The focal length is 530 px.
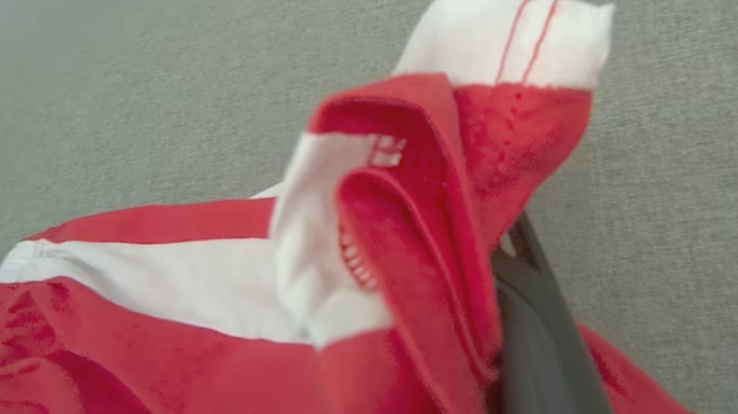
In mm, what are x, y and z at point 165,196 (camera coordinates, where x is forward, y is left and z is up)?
(285, 99, 6)

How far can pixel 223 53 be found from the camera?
30.7 cm

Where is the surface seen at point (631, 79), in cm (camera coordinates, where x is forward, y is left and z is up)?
(18.8, -10.0, 4.8)

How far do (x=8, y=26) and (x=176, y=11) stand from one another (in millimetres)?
748

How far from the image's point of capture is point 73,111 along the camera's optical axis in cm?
35.7

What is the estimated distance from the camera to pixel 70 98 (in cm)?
36.4

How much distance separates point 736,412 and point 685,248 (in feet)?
0.16

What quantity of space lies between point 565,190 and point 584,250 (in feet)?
0.08

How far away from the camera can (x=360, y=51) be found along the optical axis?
0.26m

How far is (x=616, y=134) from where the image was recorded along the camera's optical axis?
7.29 inches

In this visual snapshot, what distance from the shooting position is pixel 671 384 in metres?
0.16

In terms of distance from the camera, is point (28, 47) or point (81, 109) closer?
point (81, 109)

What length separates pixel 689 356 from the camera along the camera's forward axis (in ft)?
0.51

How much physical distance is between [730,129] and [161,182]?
25.9 cm

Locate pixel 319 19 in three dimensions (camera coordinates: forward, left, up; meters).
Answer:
(0.282, 0.026, 0.099)

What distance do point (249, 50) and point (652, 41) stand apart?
206mm

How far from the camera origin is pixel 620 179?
180 mm

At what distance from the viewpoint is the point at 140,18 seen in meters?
0.37

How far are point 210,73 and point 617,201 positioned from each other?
0.742 feet
